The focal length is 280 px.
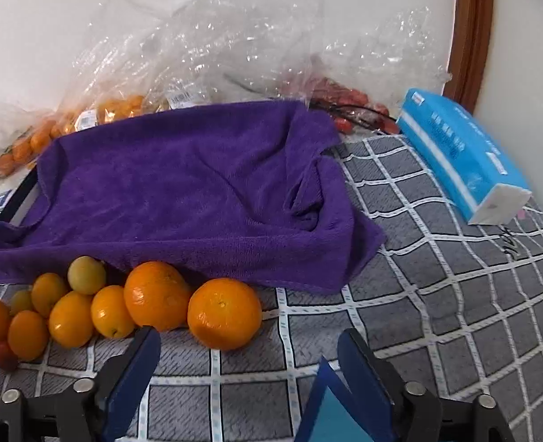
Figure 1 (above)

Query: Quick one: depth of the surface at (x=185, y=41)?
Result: It's about 0.291 m away.
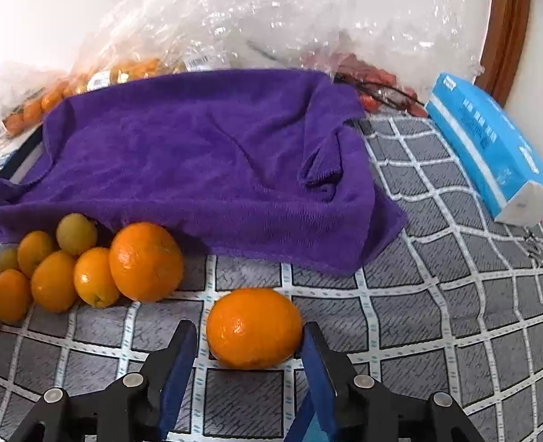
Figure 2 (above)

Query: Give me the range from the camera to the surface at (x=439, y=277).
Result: It's about 0.140 m away.
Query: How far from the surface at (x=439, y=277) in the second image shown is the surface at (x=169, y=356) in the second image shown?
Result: About 0.149 m.
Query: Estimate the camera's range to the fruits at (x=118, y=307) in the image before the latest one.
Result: Somewhere near 0.135 m.
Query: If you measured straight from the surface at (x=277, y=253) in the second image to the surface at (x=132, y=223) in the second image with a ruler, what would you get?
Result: Straight line: 0.081 m.
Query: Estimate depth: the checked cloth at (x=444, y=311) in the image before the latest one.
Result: 0.146 m from the camera.
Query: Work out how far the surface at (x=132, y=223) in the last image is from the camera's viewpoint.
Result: About 0.138 m from the camera.
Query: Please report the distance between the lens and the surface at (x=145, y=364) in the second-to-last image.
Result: Its depth is about 0.082 m.
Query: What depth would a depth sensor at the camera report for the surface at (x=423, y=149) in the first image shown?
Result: It's roughly 0.256 m from the lens.
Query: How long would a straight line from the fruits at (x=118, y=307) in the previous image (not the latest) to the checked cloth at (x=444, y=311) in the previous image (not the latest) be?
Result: Approximately 0.201 m.
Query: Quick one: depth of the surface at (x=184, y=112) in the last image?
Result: 0.256 m, roughly.
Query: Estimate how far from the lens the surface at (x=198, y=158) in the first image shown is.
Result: Approximately 0.259 m.
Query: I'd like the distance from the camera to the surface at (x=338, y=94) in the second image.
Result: Close to 0.230 m.
